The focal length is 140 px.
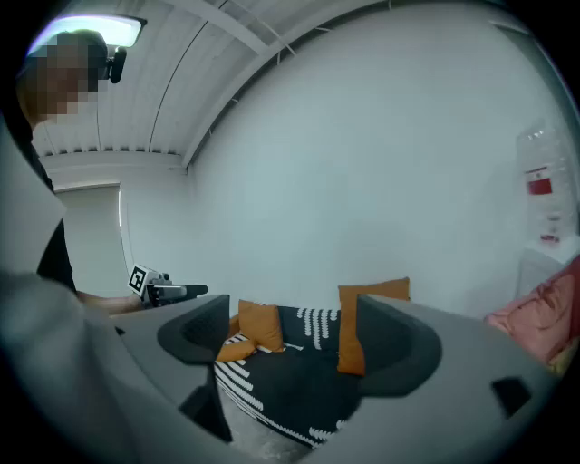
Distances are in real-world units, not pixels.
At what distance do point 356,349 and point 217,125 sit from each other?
7.634 ft

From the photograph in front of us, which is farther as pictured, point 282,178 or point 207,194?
point 207,194

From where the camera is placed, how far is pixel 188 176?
5.647 ft

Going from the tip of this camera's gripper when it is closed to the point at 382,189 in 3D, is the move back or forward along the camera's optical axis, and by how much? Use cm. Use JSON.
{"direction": "forward", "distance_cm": 47.8}

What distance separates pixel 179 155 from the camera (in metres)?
1.578

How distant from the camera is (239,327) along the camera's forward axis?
44.06 inches

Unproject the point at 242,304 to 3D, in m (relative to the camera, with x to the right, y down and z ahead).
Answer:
(-0.439, 0.692, 1.134)

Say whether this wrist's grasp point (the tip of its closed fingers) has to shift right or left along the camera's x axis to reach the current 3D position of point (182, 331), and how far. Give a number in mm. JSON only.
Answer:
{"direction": "left", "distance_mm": 37}

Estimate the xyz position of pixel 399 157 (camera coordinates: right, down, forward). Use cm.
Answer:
(52.8, -35.3, 51.2)

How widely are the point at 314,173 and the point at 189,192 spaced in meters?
1.902

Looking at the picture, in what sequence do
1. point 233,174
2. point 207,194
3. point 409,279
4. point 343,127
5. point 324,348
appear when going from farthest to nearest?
point 207,194, point 233,174, point 324,348, point 343,127, point 409,279

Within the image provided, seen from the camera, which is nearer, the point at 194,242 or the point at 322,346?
the point at 322,346

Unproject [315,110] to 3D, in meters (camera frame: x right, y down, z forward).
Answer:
(0.164, -0.761, 0.696)

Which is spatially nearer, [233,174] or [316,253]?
[316,253]

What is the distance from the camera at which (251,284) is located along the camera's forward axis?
1220 mm

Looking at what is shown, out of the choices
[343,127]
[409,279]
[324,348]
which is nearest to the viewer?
[409,279]

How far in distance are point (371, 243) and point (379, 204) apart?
7.98 inches

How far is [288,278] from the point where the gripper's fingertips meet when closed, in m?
0.914

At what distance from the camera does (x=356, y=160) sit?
63.2 centimetres

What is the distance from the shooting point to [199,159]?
1.577m

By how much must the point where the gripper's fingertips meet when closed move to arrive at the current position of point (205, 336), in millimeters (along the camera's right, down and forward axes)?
(-37, 2, -53)

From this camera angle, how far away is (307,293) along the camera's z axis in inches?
35.25

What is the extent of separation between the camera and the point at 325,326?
0.749 meters

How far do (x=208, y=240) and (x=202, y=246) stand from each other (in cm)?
29.4

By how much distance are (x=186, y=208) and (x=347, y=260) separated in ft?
6.816

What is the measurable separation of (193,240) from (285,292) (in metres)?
1.517

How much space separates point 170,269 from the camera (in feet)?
4.525
